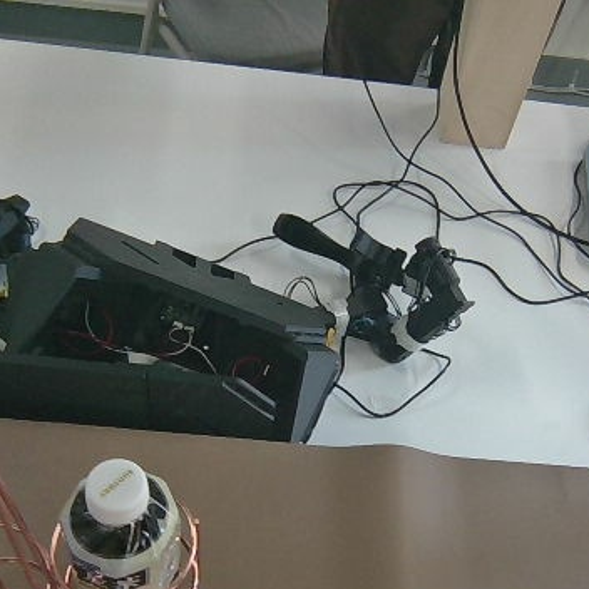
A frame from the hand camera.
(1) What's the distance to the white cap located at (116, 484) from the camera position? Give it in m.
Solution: Approx. 0.384 meters.
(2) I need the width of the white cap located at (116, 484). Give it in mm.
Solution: Approx. 30 millimeters.
